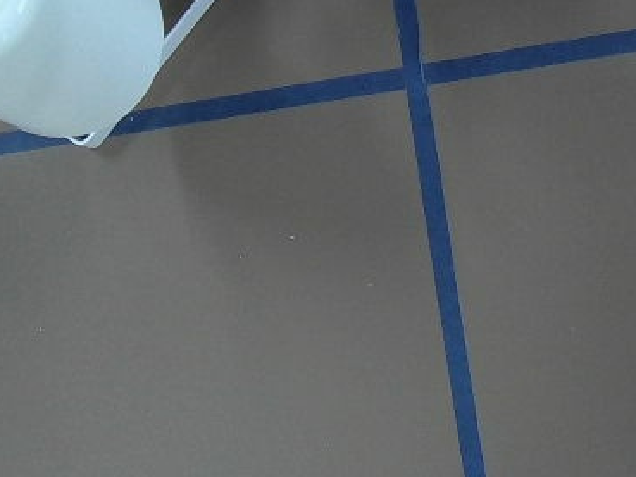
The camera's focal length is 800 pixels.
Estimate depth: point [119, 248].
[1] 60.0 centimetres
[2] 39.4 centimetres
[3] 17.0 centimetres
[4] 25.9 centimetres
[2]
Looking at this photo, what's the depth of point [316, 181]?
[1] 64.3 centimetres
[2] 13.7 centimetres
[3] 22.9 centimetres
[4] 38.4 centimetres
[4]
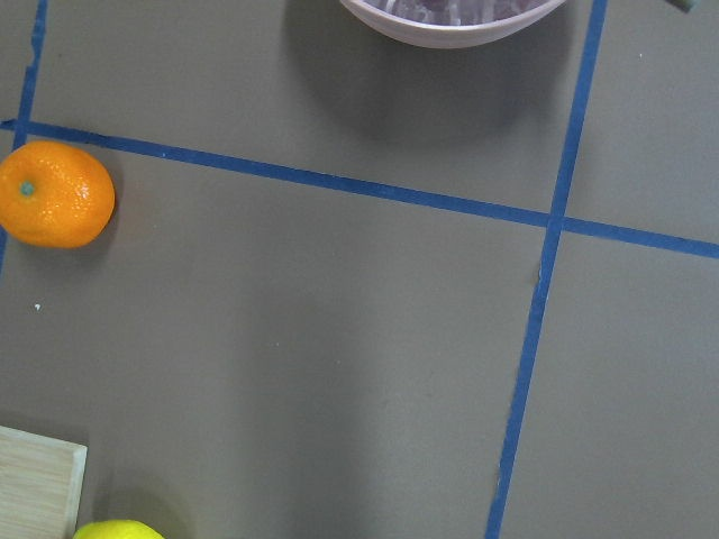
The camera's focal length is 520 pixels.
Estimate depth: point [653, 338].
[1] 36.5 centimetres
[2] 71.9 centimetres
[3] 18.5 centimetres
[1]
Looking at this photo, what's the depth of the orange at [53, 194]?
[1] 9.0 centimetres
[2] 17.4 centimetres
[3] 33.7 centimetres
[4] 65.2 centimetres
[3]
